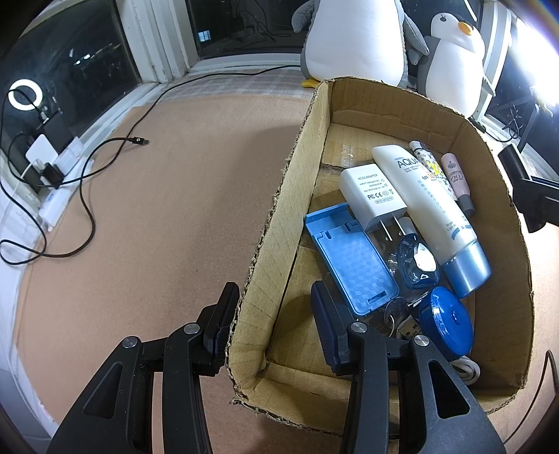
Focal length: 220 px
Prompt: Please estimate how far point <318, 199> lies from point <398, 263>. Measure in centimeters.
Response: approximately 7.9 centimeters

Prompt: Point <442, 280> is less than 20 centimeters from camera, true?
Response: yes

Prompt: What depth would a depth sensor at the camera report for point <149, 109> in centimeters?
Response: approximately 30.6 centimeters

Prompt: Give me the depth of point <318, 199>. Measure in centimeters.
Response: approximately 16.7 centimeters

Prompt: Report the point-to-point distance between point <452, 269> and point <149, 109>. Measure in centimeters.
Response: approximately 48.5 centimeters

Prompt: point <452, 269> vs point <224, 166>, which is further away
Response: point <224, 166>

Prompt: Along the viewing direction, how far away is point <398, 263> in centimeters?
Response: approximately 12.5 centimeters

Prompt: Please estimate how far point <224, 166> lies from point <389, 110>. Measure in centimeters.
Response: approximately 18.7 centimeters

